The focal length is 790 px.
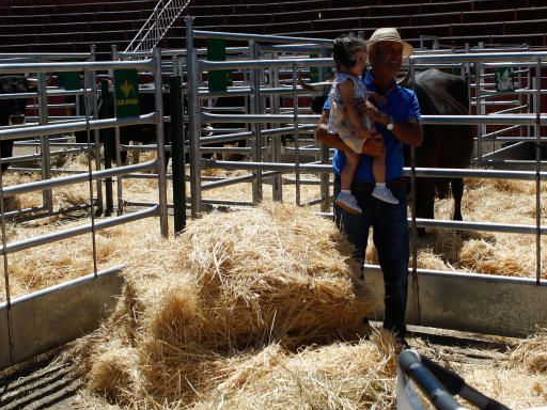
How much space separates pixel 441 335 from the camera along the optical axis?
191 inches

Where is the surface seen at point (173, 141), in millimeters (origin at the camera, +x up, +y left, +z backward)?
(456, 714, -5679)

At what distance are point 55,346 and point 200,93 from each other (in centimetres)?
233

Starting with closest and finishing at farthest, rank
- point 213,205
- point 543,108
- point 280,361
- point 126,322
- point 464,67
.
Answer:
1. point 280,361
2. point 126,322
3. point 213,205
4. point 464,67
5. point 543,108

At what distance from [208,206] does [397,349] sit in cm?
451

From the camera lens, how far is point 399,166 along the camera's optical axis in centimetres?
410

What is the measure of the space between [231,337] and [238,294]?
0.23 m

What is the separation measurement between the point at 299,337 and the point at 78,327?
1734mm

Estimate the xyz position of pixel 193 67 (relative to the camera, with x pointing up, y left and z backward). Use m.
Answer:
(1.01, 0.58, -5.79)

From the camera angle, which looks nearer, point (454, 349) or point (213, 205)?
point (454, 349)

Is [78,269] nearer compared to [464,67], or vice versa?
[78,269]

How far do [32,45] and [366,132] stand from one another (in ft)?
81.8

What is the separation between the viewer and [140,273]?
438cm

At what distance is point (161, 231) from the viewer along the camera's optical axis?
5.73 m

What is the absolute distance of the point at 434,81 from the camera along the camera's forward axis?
735 cm

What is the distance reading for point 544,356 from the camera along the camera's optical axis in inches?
162

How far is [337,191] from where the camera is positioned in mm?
4396

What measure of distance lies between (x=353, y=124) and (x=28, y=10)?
96.4ft

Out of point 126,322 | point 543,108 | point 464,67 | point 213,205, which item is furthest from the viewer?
point 543,108

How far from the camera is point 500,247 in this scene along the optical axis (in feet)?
19.8

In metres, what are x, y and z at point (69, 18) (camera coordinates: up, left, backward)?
(6.94, 7.57, -29.37)

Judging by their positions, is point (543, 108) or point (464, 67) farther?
point (543, 108)

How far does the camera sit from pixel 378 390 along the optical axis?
3485 mm
